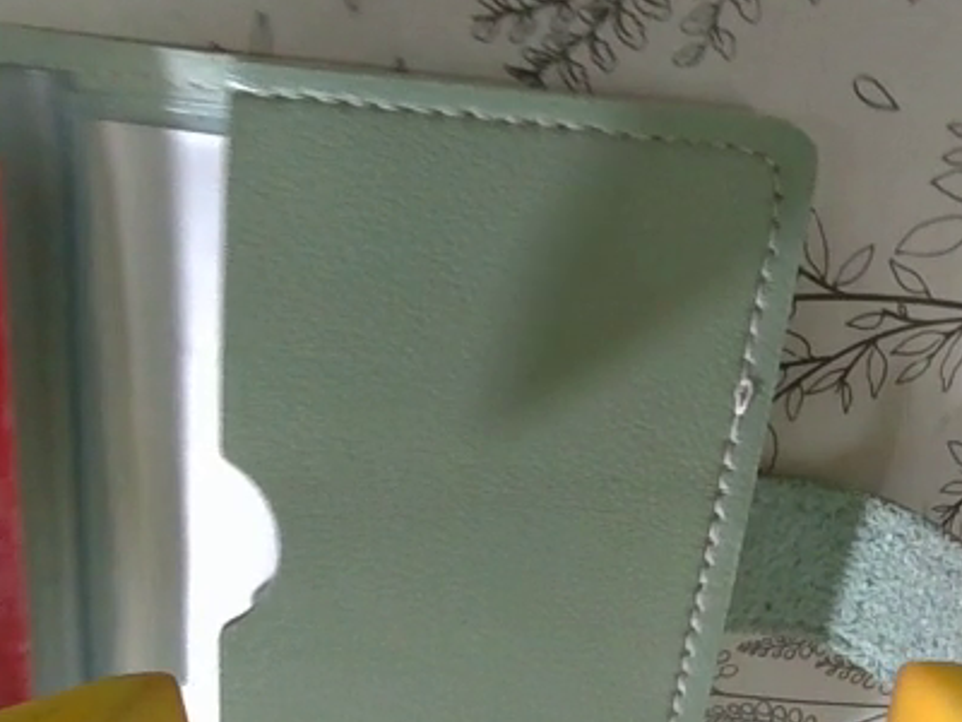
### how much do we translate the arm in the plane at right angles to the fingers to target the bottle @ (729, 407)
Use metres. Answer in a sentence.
The camera can't see the bottle from here.

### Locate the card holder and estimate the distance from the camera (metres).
(474, 504), 0.103 m

